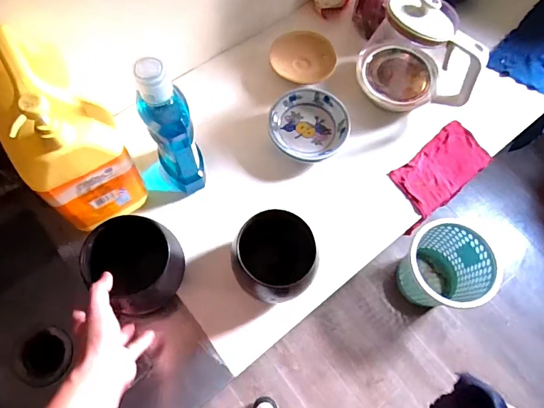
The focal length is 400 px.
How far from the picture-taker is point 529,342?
5.092 ft

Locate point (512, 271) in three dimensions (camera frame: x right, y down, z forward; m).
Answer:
(1.002, 0.280, 1.673)

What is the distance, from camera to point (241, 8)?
0.820 meters

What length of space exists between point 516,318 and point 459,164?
116.3cm

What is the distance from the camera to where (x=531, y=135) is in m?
1.093

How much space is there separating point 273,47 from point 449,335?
1259 millimetres

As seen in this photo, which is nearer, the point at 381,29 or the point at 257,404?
the point at 381,29

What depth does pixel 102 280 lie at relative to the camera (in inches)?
19.95

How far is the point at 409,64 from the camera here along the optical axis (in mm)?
750

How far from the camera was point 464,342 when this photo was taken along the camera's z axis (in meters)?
1.501

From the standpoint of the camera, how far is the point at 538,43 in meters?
0.889

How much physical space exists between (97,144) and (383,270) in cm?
128.1

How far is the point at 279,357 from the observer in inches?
54.80

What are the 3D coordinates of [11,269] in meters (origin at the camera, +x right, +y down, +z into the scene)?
(-0.562, 0.142, 0.868)

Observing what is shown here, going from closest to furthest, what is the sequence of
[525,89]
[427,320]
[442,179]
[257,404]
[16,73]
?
1. [16,73]
2. [442,179]
3. [525,89]
4. [257,404]
5. [427,320]

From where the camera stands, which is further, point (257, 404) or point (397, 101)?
point (257, 404)

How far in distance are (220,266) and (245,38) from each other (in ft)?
1.613

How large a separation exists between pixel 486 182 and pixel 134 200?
162.8 cm

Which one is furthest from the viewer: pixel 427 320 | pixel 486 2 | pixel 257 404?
pixel 427 320

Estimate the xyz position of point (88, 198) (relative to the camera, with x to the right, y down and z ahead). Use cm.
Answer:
(-25.9, -0.8, 56.7)

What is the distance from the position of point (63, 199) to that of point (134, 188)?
11.0 centimetres

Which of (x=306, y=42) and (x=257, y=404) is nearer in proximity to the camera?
(x=306, y=42)

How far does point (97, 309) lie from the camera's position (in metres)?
0.468
